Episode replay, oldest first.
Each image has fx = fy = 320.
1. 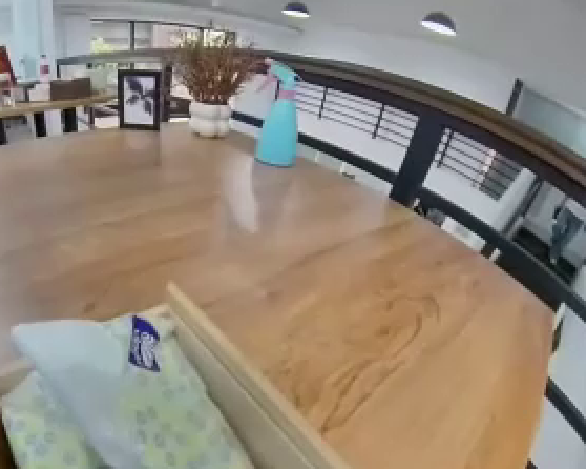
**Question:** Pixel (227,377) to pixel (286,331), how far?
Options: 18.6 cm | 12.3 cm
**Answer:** 18.6 cm

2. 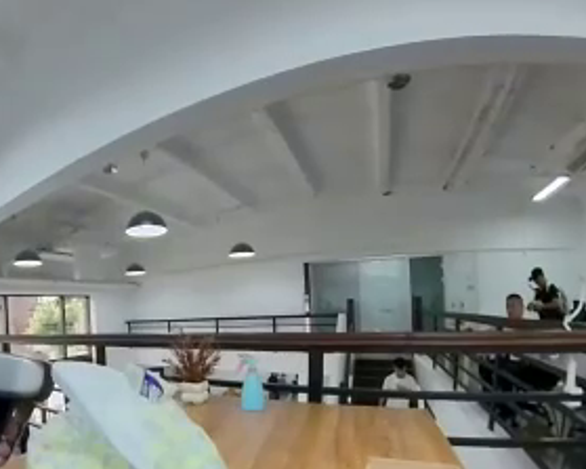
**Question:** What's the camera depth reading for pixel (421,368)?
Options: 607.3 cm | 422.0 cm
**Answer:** 607.3 cm

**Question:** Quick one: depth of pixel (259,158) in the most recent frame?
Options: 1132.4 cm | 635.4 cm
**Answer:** 635.4 cm

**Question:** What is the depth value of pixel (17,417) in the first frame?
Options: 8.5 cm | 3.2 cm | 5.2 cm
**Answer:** 8.5 cm

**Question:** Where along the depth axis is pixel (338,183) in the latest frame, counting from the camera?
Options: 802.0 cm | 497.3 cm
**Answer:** 802.0 cm

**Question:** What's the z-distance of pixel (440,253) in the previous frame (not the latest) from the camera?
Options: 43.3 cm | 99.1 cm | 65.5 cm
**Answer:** 65.5 cm

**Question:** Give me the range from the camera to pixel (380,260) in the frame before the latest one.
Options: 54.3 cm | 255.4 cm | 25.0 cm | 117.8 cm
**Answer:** 54.3 cm

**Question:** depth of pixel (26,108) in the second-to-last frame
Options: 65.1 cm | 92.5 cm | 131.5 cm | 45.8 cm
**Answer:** 131.5 cm

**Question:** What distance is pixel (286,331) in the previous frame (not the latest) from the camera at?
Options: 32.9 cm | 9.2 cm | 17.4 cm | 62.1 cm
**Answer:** 32.9 cm

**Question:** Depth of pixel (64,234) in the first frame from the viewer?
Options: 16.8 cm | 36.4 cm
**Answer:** 36.4 cm

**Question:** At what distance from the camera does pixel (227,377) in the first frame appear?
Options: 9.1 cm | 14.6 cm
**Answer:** 14.6 cm

